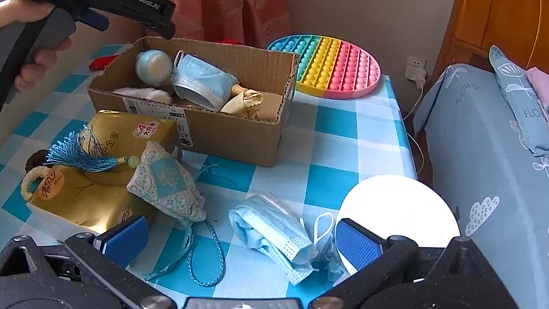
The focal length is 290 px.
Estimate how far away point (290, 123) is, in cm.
36.2
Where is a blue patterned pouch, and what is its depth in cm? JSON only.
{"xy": [165, 186], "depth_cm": 22.3}
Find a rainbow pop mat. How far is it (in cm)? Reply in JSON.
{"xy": [326, 66], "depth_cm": 44.1}
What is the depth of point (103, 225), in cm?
19.0
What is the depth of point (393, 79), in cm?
110.9
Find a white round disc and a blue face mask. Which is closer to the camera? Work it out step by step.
White round disc: pixel (398, 216), depth ≈ 18.1 cm
Blue face mask: pixel (202, 80), depth ≈ 36.5 cm
Compare the depths: 18.1 < 36.5
Answer: white round disc
